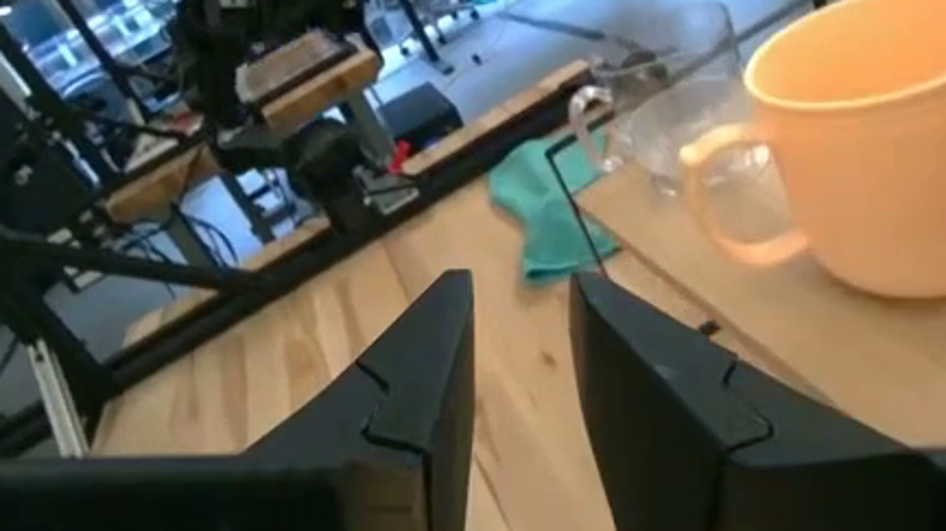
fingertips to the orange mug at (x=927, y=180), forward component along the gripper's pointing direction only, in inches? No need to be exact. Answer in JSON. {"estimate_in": 4}
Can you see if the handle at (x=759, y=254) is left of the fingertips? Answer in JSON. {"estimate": false}
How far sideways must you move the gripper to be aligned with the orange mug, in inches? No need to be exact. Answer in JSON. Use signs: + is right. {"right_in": 5}
